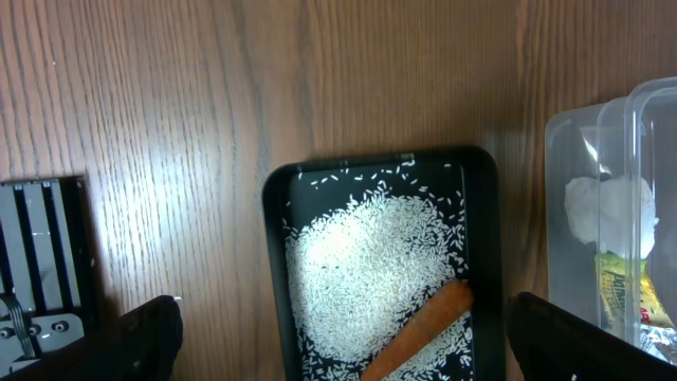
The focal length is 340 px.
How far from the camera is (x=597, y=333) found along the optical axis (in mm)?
67

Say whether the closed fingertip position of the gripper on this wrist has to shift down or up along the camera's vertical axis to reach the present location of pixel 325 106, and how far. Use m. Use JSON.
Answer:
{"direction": "up", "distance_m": 0.106}

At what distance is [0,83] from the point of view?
0.266 metres

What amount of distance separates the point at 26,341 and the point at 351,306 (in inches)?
9.98

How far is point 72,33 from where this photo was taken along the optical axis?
26.7cm

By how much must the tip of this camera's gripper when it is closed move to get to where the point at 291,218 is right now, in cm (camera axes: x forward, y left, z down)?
(20.3, 4.2, -1.0)

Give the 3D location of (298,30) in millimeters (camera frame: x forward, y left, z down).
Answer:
(285, 35, -134)

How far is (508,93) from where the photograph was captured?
0.309m

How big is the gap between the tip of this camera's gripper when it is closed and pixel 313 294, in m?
0.221

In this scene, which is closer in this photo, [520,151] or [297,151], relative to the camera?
[297,151]

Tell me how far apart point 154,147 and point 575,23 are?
38.6 cm

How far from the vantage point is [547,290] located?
1.096 feet

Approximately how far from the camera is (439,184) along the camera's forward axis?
12.16 inches

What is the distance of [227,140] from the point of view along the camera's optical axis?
288 mm

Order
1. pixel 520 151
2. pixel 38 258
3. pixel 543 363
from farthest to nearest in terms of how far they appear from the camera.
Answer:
pixel 520 151, pixel 38 258, pixel 543 363

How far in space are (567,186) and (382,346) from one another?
0.720 ft

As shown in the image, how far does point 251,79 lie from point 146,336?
24.3cm

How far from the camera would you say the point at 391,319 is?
0.317m

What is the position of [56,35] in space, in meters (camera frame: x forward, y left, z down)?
(0.266, 0.223, -0.122)

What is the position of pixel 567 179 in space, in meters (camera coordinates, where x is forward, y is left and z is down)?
(0.301, -0.200, -0.011)

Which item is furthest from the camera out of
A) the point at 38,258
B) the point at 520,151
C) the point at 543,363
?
the point at 520,151

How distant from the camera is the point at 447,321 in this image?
30.0 centimetres

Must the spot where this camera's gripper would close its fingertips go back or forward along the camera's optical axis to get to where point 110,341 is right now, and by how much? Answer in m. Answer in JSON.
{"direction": "back", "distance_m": 0.027}

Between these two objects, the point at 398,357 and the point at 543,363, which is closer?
the point at 543,363

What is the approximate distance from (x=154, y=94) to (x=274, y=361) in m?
0.254

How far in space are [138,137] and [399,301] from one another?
0.266 meters
